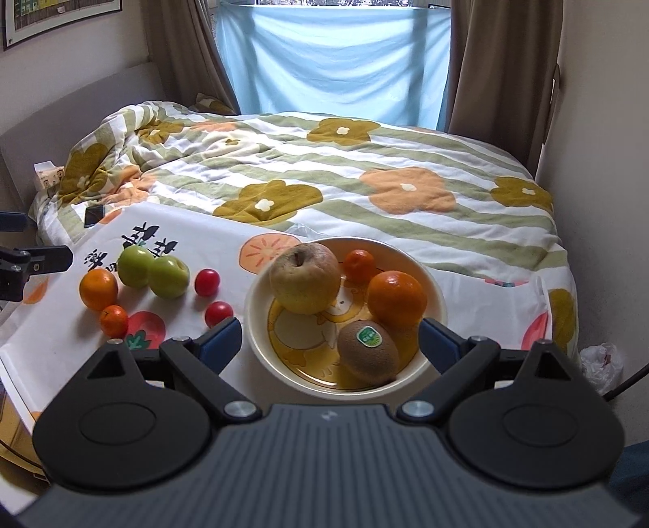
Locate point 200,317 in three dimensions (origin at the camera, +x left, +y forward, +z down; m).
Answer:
(0.147, 0.323, 0.079)

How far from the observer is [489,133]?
4.039 feet

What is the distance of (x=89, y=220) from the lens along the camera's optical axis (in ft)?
2.628

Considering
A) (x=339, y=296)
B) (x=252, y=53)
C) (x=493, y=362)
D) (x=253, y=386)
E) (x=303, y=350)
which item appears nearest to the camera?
(x=493, y=362)

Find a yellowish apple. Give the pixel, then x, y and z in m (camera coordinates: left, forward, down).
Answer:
(305, 278), at (0.020, 0.280, 0.028)

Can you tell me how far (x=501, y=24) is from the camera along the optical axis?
851mm

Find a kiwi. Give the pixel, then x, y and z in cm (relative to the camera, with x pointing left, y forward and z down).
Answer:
[367, 352], at (-3.4, 24.6, 8.8)

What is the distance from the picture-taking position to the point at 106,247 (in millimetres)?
417

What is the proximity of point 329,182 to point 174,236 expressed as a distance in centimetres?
54.8

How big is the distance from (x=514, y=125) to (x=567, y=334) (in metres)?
1.107

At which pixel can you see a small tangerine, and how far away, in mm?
(114, 321), 283 mm

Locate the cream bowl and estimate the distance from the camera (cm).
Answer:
(434, 284), 30.9 cm

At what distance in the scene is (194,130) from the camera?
118.3 centimetres

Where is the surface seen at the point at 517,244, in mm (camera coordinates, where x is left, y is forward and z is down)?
(-476, 653, -11)

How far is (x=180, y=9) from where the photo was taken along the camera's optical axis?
1.182m

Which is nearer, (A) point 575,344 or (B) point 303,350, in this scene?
(B) point 303,350

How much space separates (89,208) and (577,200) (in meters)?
1.787

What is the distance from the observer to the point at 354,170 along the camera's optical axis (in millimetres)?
947

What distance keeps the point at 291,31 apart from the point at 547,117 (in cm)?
136.0

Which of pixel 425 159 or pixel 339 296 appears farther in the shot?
pixel 425 159

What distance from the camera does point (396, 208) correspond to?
0.794m
